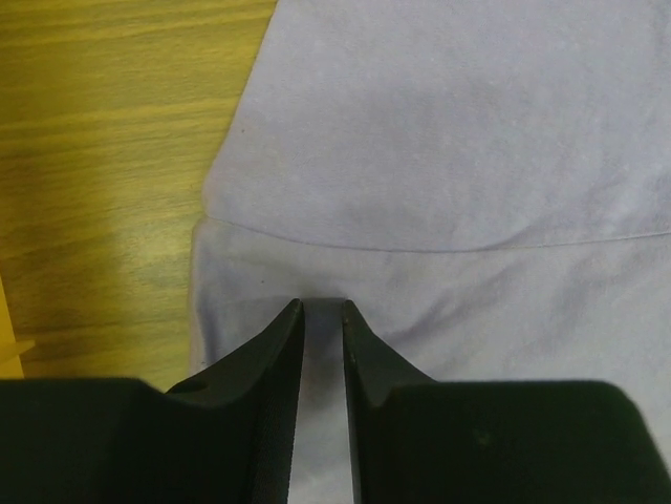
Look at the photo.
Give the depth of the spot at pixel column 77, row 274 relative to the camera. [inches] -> Roughly 5.5 inches from the viewpoint.
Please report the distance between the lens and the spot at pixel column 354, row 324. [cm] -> It's about 11.6 centimeters away.
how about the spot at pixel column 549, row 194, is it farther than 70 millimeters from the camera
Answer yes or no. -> yes
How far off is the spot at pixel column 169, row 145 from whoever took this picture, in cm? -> Maybe 13.8 centimeters.
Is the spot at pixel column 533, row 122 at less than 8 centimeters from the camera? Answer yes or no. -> no
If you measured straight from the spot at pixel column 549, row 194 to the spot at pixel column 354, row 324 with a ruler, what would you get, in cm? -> 9.3 centimeters
